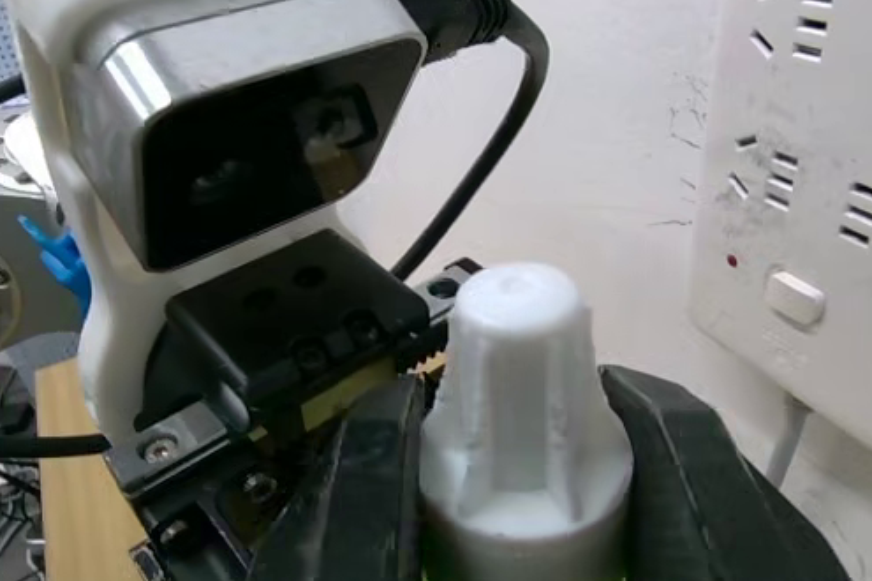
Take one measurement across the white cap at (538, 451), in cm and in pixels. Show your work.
Actual span: about 2.4 cm
Opposite edges: (421, 451), (629, 451)
Apparent span = 629 - 421 = 208 px
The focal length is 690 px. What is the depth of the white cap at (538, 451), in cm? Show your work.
Distance = focal length * actual span / apparent span = 690 * 2.4 / 208 = 8.0 cm
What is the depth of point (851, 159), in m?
0.163
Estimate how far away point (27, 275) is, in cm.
17.8
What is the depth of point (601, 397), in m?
0.077
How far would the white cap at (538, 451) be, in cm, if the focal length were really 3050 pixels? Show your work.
Distance = focal length * actual span / apparent span = 3050 * 2.4 / 208 = 35.2 cm
